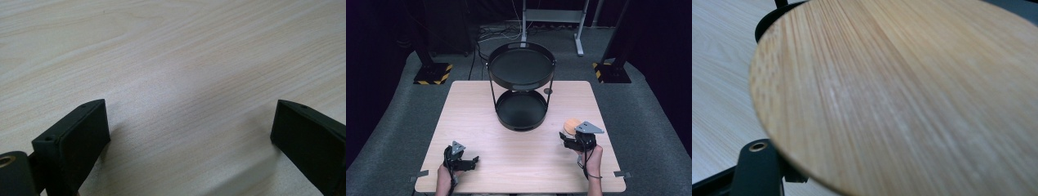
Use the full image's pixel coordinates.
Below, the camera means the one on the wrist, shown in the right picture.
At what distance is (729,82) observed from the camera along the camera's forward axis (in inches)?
10.10

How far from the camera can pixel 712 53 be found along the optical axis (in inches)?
11.69

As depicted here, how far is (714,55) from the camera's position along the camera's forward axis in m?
0.293

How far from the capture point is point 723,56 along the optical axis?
293 mm

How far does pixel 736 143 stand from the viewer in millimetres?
197

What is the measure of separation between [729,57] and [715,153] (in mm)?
177

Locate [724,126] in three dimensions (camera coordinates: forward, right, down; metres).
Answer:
(0.210, -0.167, 0.033)

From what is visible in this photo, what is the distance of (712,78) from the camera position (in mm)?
259

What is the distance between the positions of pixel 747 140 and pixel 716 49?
8.27 inches

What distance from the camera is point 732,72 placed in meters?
0.270

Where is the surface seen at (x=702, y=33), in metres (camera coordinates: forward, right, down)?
(0.334, -0.308, -0.123)

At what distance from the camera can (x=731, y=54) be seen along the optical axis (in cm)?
29.8

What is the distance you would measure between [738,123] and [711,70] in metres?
0.125

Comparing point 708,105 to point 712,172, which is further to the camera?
point 708,105

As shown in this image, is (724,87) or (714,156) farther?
(724,87)

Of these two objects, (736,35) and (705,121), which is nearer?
(705,121)

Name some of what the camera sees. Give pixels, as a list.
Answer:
- round bamboo disc (904, 98)

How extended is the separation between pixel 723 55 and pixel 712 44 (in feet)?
0.155
